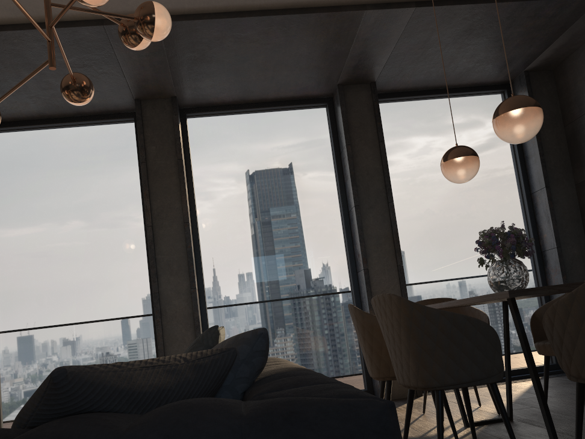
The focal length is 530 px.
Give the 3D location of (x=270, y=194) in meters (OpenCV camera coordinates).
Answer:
(-0.22, -0.24, 5.26)

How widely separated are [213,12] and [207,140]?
5.00 ft

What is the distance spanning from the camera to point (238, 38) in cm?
427

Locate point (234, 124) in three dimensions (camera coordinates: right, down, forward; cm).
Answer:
(-58, -93, 538)

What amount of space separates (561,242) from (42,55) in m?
4.84

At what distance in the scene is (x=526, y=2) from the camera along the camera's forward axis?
4.32 m

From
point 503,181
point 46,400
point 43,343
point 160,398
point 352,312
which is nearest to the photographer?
point 46,400

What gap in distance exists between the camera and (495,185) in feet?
18.2

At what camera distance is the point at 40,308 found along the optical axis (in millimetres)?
4788

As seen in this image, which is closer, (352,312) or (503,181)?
(352,312)

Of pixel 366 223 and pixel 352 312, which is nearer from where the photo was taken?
pixel 352 312

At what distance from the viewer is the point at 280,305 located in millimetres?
5026

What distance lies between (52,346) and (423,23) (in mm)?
4221

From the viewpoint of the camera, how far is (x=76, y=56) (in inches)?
166

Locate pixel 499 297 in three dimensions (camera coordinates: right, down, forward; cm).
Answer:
(87, 33, 224)

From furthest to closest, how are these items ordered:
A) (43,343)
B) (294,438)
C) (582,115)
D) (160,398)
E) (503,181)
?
1. (503,181)
2. (582,115)
3. (43,343)
4. (160,398)
5. (294,438)

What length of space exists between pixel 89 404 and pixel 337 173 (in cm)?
448

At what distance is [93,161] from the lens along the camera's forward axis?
5.15 m

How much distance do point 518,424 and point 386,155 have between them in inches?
110

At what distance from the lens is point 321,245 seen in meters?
5.20

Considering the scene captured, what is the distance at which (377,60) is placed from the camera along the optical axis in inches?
193

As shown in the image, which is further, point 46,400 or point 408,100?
point 408,100

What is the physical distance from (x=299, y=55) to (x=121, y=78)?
152 centimetres
